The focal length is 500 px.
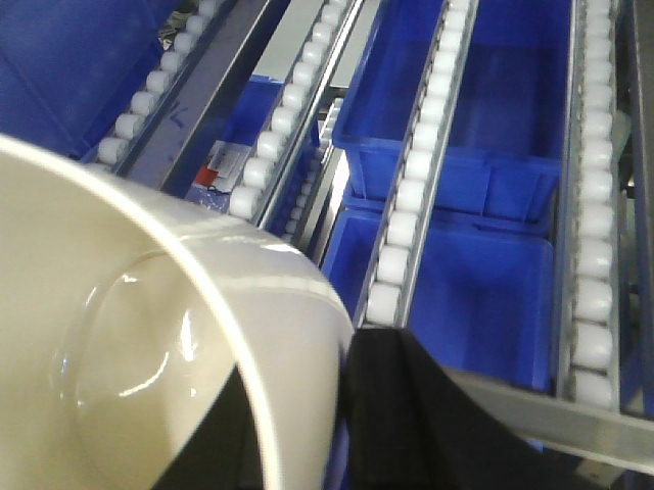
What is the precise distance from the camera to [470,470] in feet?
0.22

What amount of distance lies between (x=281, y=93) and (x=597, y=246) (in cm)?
33.9

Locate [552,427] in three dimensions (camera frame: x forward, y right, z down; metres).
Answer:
(0.362, 0.160, 0.142)

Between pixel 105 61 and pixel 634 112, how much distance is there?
1.706 ft

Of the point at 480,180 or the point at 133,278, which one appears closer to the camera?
the point at 133,278

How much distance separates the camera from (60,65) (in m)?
0.47

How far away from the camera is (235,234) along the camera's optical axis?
108 millimetres

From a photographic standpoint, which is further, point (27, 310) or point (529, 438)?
point (529, 438)

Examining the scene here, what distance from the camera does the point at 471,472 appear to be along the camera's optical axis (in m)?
0.07

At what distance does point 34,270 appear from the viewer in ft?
0.45

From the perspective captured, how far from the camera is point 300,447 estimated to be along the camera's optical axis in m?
0.08

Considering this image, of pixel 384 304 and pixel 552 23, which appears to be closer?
pixel 384 304

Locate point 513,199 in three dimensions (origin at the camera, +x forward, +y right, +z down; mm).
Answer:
(796, 293, -45)

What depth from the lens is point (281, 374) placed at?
80mm

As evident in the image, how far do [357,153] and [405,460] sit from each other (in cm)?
73.6

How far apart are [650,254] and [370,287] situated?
210mm

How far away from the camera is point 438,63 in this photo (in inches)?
21.35

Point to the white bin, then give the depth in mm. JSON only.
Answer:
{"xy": [154, 338], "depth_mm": 163}
